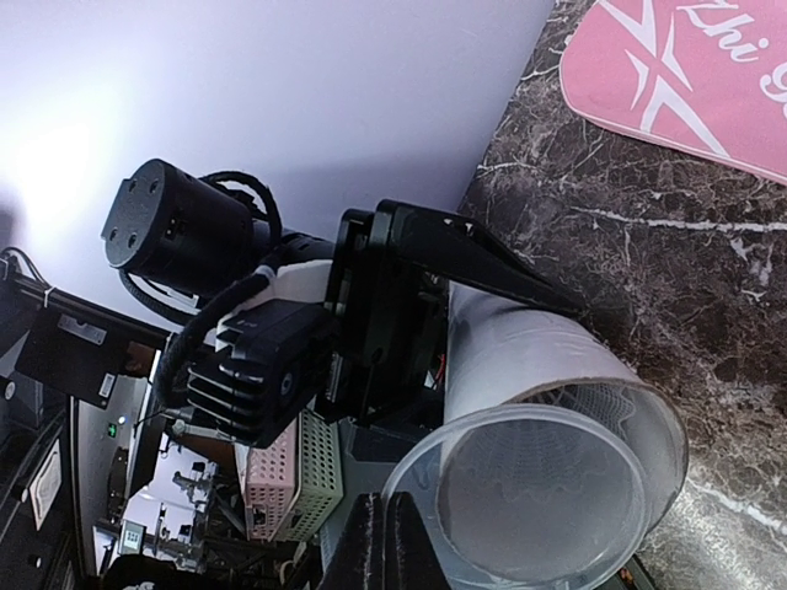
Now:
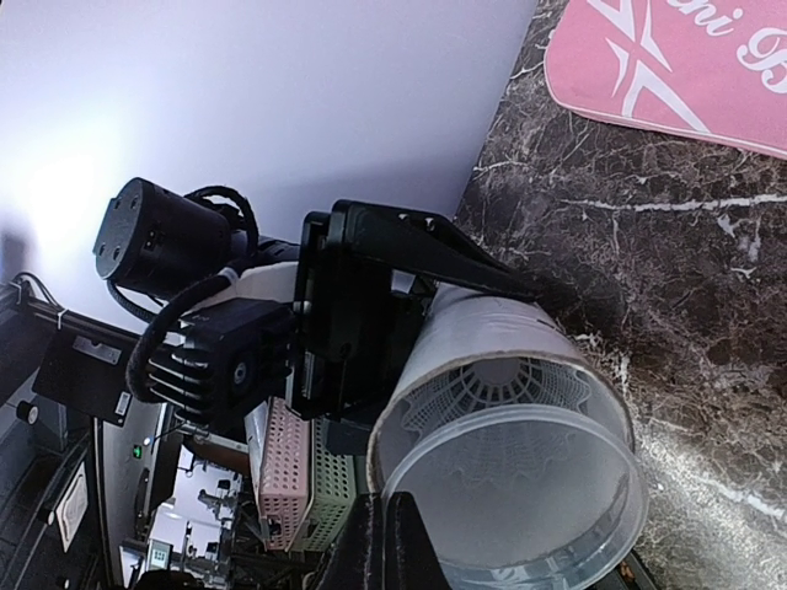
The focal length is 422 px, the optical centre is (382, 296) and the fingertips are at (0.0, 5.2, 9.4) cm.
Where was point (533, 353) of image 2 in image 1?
[615, 380]
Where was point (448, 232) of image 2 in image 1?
[485, 239]
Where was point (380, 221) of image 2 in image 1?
[428, 226]
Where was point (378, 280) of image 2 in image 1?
[415, 285]
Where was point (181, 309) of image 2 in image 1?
[222, 311]
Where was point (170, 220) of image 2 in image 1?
[192, 208]
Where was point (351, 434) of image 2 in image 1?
[380, 441]
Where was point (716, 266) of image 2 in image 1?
[727, 286]
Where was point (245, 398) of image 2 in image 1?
[288, 410]
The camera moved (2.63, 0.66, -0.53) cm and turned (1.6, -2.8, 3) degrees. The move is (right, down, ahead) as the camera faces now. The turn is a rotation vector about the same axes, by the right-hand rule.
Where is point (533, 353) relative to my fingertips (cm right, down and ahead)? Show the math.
Match in image 1: (615, 380)
Lens distortion: too large to triangulate
Depth: about 9.9 cm
Right of the camera: about 3.7 cm
Down from the camera: about 1.4 cm
Offset = (right, down, depth) - fingertips = (3.7, 1.4, 9.9) - (0.0, 5.2, 9.4) = (3.7, -3.8, 0.5) cm
Between the fingers? no
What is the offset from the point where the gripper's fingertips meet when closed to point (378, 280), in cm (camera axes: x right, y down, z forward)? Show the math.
Match in image 1: (415, 285)
Lens distortion: small
With the camera's turn undone = (415, 285) rotated by (-1.6, 2.8, -3) degrees = (436, 294)
Disparity in x = 436 - 378 = 58 px
Pixels from centre = 436 - 382 = 54 px
Depth = (focal length * move right - pixels from centre * move ahead) / disparity = (422 * 2.63 - 54 * (-0.53)) / 58 = (1109.86 - (-28.62)) / 58 = 1138.48 / 58 = 19.6 cm
Right of the camera = (x - centre x) * depth / focal length = (378 - 382) * 19.6 / 422 = -0.2 cm
Down from the camera = (y - centre y) * depth / focal length = (280 - 296) * 19.6 / 422 = -0.7 cm
Offset = (right, down, depth) - fingertips = (-0.2, -0.7, 19.6) - (0.0, 5.2, 9.4) = (-0.2, -5.9, 10.2) cm
Between the fingers? no
